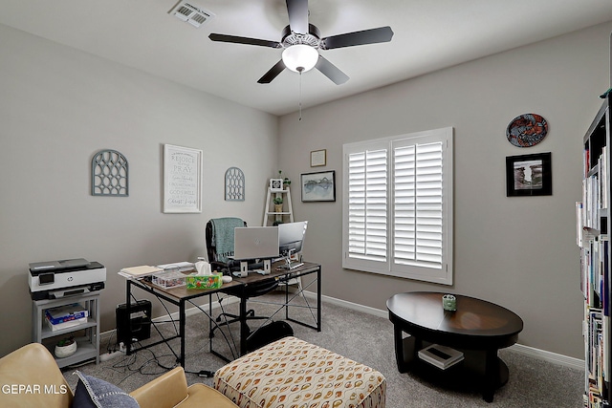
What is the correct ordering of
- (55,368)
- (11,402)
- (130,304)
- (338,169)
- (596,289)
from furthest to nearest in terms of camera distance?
1. (338,169)
2. (130,304)
3. (596,289)
4. (55,368)
5. (11,402)

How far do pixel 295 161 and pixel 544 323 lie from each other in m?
3.51

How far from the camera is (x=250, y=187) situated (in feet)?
14.8

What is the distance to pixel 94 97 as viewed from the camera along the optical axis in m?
3.00

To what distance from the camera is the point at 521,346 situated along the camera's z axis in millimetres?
2779

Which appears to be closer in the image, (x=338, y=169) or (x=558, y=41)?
(x=558, y=41)

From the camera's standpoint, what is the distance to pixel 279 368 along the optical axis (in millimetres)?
1695

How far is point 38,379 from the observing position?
1.00 m

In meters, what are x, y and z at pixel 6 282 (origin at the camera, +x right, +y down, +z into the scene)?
(-2.50, 0.65, 2.53)

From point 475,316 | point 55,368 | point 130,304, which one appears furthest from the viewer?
point 130,304

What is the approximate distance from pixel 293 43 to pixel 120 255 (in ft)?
8.87

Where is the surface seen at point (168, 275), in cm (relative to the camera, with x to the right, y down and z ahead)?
(-112, 58, 247)

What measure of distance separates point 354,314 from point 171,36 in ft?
11.5

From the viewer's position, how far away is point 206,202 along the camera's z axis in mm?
3957

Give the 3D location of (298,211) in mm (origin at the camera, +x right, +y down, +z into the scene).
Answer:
(-110, 118, 4668)

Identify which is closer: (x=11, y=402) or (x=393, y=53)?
(x=11, y=402)

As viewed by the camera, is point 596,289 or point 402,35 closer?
point 596,289

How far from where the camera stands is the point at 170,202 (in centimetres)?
360

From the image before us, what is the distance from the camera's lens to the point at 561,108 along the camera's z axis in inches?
102

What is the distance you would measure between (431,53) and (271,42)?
1616 mm

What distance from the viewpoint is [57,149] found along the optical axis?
278 centimetres

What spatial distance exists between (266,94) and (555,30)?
117 inches

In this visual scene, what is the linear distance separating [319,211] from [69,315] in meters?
2.97
